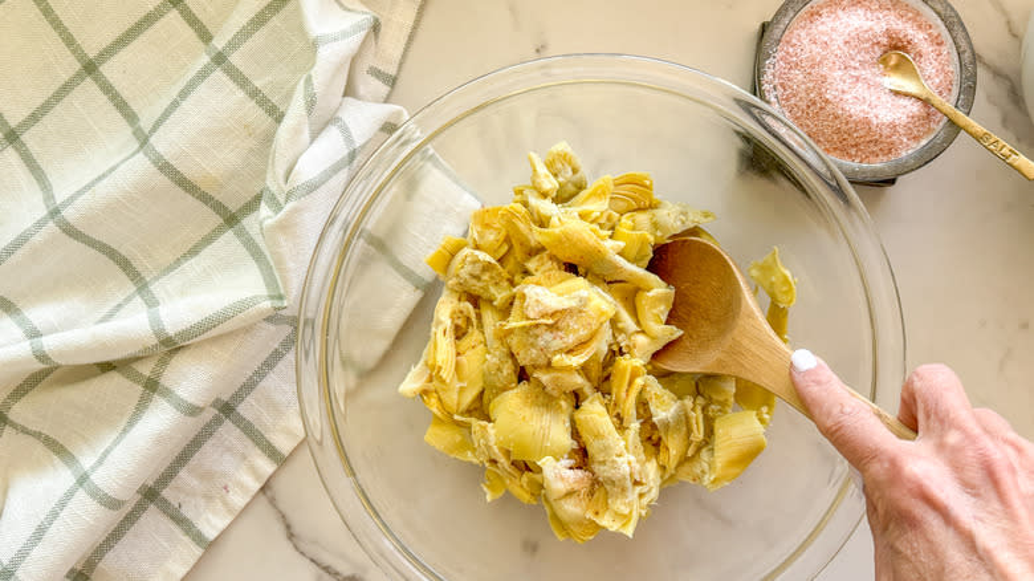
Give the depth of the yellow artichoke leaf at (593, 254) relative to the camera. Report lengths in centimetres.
40.4 cm

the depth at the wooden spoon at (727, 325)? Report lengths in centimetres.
41.5 cm

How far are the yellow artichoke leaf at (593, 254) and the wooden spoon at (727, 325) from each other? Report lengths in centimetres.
5.6 cm

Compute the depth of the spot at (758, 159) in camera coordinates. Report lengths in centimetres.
44.7 cm

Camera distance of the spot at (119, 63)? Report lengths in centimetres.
45.9 cm

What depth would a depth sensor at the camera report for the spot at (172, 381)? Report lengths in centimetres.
44.6 cm

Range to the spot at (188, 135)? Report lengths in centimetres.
44.9 cm

